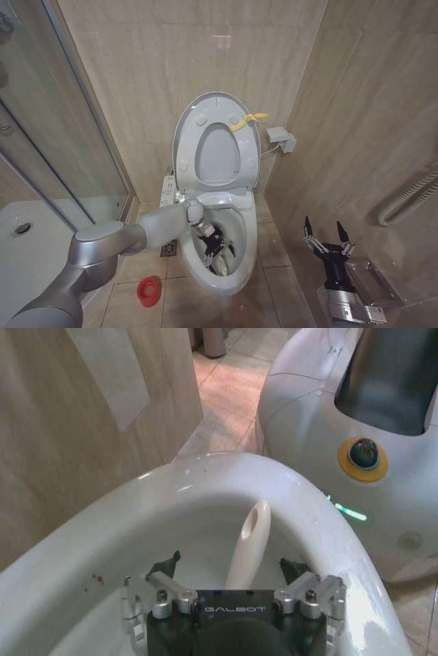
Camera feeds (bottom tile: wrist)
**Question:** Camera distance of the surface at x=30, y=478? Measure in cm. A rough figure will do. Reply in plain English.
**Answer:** Approximately 45 centimeters.

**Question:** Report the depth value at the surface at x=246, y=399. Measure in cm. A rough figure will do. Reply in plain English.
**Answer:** Somewhere near 94 centimeters.

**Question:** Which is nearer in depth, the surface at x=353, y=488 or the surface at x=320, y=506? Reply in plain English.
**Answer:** the surface at x=320, y=506

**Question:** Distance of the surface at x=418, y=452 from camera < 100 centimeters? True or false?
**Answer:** true

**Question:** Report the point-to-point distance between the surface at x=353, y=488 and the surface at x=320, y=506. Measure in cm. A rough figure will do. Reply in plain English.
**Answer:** Around 32 centimeters.

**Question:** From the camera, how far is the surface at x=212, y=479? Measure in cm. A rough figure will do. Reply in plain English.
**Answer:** Approximately 18 centimeters.

